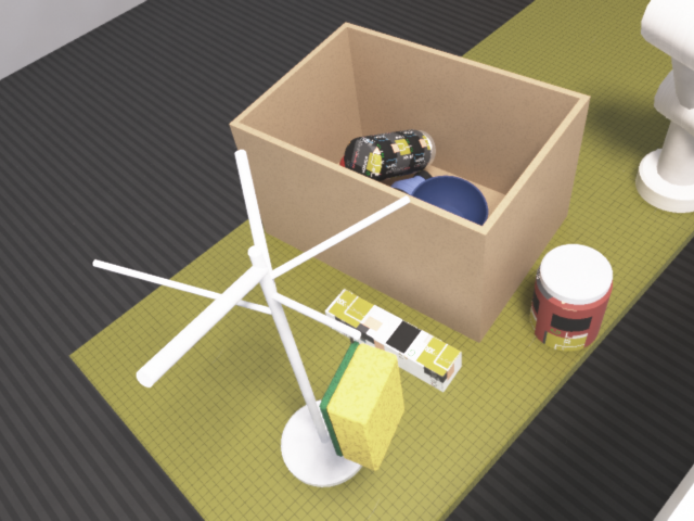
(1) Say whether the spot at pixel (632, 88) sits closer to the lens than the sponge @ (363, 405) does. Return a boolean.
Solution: False
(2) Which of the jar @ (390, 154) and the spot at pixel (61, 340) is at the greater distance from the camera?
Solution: spot at pixel (61, 340)
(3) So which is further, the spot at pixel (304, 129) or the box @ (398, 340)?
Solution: spot at pixel (304, 129)
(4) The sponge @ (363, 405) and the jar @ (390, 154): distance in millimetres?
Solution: 516
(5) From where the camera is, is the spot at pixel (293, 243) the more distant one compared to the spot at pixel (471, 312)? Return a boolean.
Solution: True
